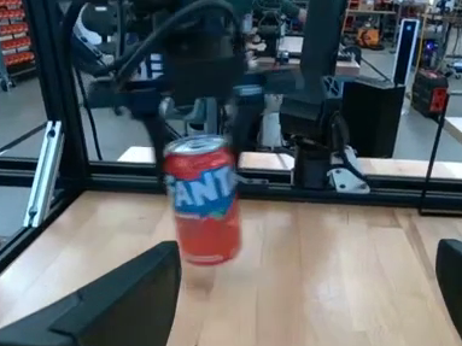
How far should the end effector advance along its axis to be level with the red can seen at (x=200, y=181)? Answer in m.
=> 0.234 m.
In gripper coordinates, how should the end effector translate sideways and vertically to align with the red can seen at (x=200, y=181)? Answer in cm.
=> Left 7.3 cm; down 5.6 cm.
